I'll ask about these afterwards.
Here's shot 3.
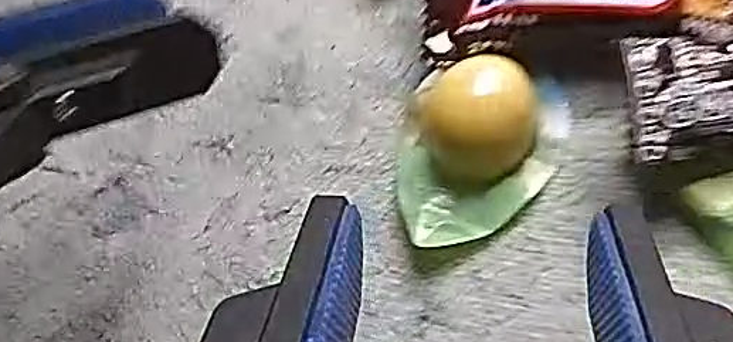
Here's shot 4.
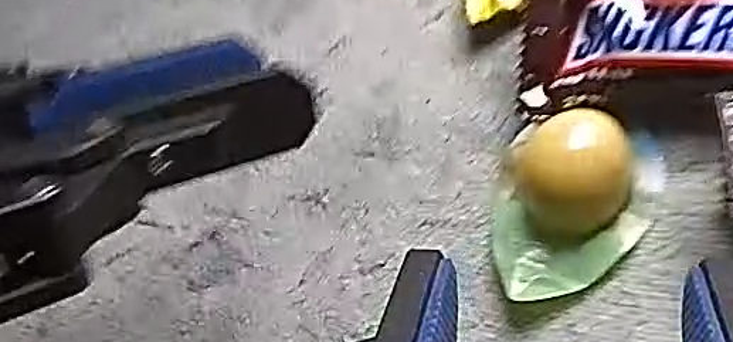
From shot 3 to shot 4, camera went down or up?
up
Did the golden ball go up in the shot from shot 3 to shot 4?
no
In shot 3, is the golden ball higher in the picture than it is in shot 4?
yes
